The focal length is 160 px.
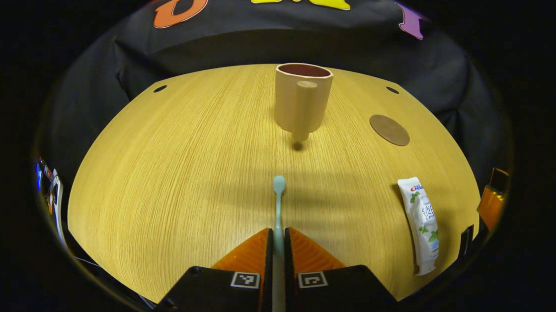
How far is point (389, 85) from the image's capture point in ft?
1.403

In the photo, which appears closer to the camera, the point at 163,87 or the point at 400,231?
the point at 400,231

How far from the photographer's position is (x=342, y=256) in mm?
113

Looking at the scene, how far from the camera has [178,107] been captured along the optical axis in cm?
28.0

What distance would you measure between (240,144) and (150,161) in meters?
0.147

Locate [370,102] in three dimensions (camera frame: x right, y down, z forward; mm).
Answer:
(213, -146, 305)

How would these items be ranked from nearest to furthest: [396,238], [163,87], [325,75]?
[396,238], [325,75], [163,87]

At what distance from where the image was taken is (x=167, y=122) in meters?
0.245

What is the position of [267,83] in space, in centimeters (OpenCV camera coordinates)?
(-2.5, -20.0, 34.5)

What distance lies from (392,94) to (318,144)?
0.392m

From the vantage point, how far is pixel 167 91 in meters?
0.352

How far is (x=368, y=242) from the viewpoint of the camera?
0.395ft

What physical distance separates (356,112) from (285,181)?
21.4 centimetres

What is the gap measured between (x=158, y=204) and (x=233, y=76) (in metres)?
0.405

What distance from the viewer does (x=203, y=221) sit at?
13.6 centimetres

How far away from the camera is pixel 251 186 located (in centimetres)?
16.5

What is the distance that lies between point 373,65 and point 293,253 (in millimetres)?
680

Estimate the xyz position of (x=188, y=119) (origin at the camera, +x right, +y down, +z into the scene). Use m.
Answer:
(-0.159, -0.077, 0.246)

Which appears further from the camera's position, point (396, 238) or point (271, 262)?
point (396, 238)

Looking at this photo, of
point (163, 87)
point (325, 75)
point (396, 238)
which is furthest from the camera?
point (163, 87)

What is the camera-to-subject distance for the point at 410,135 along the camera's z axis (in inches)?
9.31

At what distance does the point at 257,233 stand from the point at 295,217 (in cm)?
4.2

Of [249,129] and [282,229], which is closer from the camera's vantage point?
[282,229]
